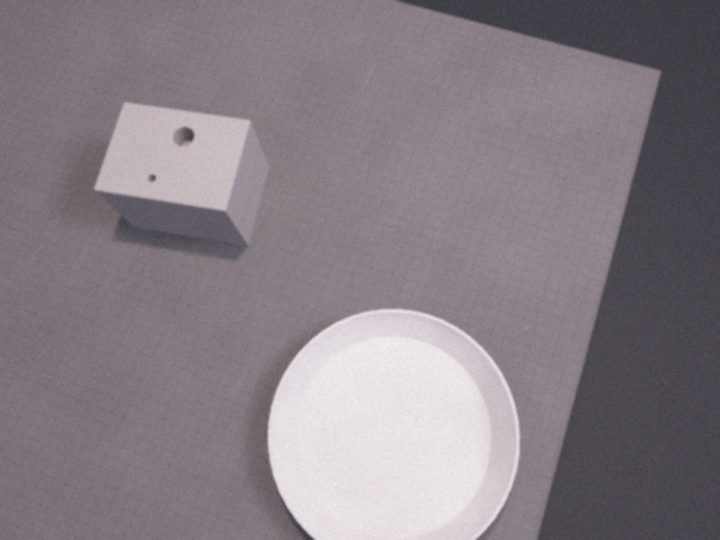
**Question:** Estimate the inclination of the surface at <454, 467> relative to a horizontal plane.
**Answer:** roughly 0 degrees

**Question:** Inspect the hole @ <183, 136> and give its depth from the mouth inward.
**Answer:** roughly 16 mm

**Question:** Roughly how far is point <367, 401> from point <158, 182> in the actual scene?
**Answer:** roughly 191 mm

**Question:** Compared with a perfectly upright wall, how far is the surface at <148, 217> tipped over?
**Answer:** roughly 0 degrees

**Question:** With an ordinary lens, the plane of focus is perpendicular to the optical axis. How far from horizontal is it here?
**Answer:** roughly 18 degrees

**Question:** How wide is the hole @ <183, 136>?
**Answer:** roughly 14 mm

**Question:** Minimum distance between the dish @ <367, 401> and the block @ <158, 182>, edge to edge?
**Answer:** roughly 87 mm

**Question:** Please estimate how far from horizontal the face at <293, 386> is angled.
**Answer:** roughly 60 degrees

